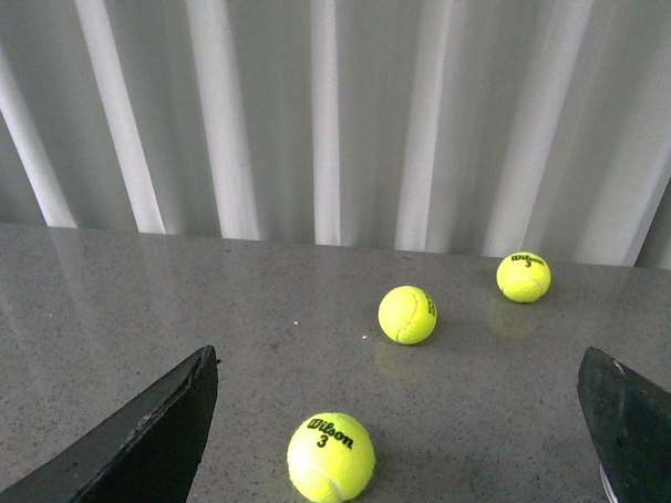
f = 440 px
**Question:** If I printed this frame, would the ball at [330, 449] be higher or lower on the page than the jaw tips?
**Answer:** lower

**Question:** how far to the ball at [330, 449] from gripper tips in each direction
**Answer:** left 1.0 in, then down 8.2 in, then forward 5.5 in

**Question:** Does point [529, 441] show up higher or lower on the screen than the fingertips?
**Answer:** lower

